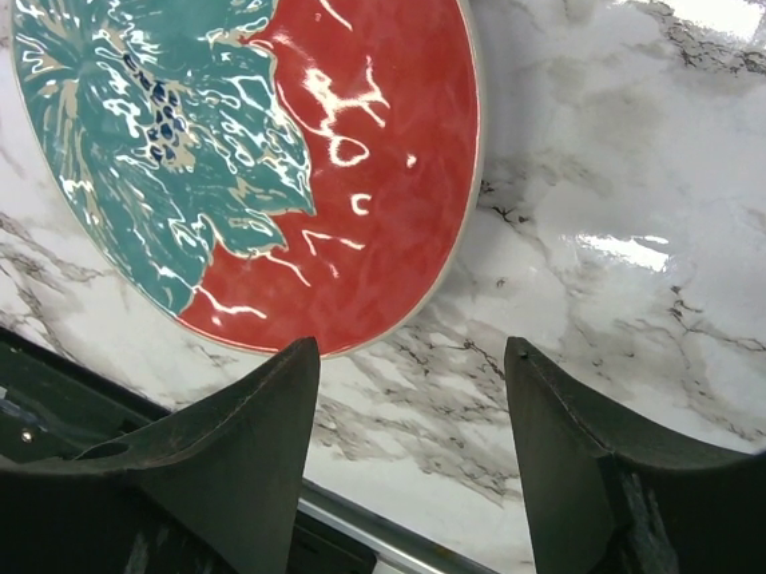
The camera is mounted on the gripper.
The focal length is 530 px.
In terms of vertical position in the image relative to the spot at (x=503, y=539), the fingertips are further up.
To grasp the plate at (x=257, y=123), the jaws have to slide left.
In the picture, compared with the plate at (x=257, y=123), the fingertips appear lower.
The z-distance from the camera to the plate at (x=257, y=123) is 22 centimeters.
